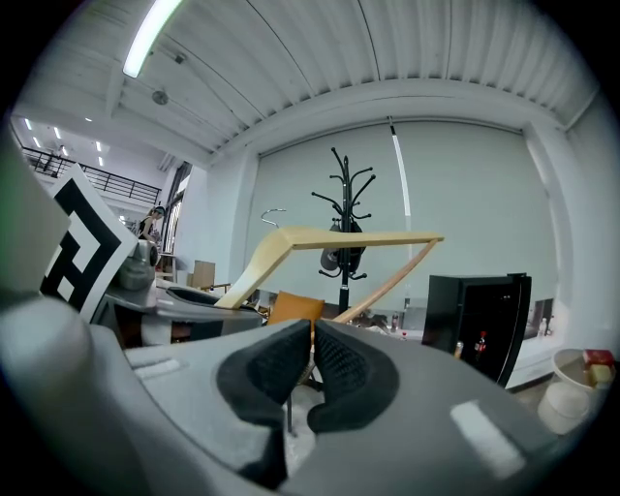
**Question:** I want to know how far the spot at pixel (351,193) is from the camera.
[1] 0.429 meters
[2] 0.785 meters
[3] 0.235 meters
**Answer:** [2] 0.785 meters

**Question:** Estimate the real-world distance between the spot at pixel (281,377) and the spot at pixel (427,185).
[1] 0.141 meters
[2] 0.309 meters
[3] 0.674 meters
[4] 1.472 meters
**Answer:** [4] 1.472 meters

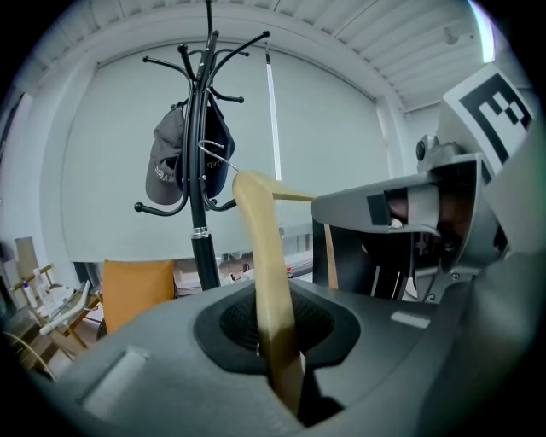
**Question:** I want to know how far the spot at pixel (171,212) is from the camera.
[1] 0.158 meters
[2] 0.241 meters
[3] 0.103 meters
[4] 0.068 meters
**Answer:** [2] 0.241 meters

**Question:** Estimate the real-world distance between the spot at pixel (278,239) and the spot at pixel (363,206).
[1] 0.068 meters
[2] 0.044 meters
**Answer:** [1] 0.068 meters

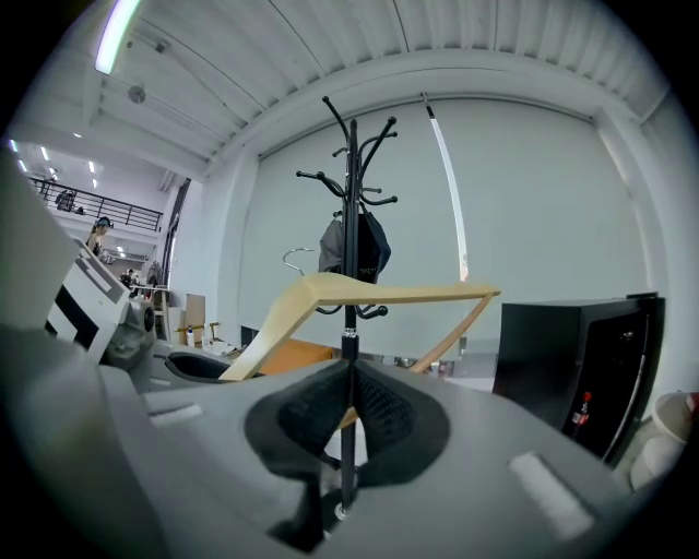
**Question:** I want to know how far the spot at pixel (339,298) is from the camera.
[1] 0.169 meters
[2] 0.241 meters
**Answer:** [1] 0.169 meters

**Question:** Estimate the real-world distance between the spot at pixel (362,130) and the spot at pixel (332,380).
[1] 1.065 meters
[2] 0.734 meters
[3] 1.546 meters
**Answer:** [3] 1.546 meters

